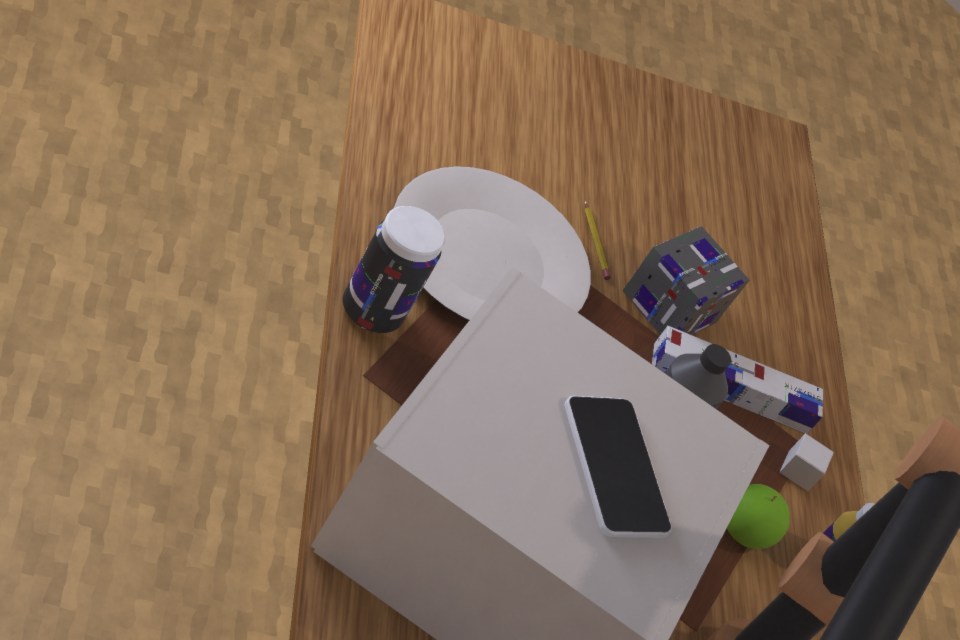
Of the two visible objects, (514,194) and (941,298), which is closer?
(514,194)

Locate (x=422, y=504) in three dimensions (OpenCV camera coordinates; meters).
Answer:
(-0.050, 0.162, 1.492)

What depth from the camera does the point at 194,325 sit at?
9.636ft

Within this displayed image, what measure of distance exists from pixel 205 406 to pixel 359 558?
131.3 centimetres

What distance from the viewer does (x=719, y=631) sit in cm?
168.9

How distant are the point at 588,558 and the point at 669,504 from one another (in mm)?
117

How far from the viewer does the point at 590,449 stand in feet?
5.122

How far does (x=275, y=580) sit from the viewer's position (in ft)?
8.804

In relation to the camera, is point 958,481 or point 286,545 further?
point 286,545

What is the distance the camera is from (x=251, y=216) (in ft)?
10.325

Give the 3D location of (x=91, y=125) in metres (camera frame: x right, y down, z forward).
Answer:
(-0.716, -0.359, 3.134)

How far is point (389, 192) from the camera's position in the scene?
194.4 cm

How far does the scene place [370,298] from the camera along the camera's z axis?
5.780 ft

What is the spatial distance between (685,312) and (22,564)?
1.158 m

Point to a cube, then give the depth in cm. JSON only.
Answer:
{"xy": [806, 462], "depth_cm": 187.8}

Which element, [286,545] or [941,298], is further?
[941,298]

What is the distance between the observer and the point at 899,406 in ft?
11.541

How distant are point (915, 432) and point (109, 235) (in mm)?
1666

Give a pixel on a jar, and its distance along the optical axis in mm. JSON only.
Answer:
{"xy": [394, 269], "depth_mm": 1723}
